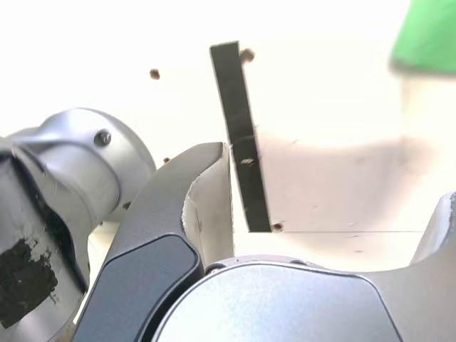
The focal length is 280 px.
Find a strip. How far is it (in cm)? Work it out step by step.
Pixel: (240, 135)
Edges: (229, 140), (254, 136)
Apparent size = sqrt((254 - 229)^2 + (140 - 136)^2) = 25 px
True size ≈ 1.8 cm
Depth = focal length * true size / apparent size = 280 * 1.8 / 25 = 20.2 cm
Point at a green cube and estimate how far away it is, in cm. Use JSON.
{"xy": [427, 35], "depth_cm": 14.6}
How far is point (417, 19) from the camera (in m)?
0.14
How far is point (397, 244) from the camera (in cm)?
21.5
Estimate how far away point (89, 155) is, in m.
0.20
